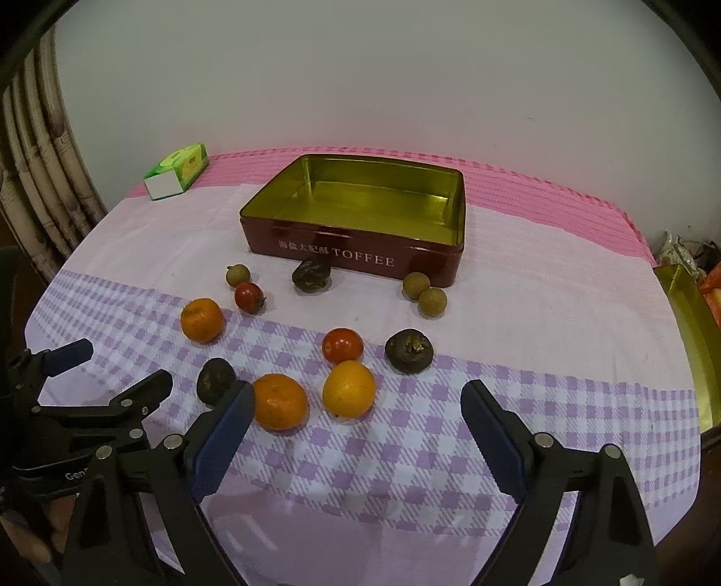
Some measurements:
1. What distance is the point at x=227, y=205 from the camera at? A rough figure will do.
15 inches
2. What distance is the point at x=145, y=233 from the camera at? A rough figure will do.
14 inches
3. What distance is the point at x=258, y=268 from the camera at? A rough figure will do.
11 inches
4. What distance is the point at x=454, y=298 from the camera at? A rough figure will do.
10 inches
5. What distance is the point at x=439, y=385 from the camera at? A rough figure will do.
8 inches
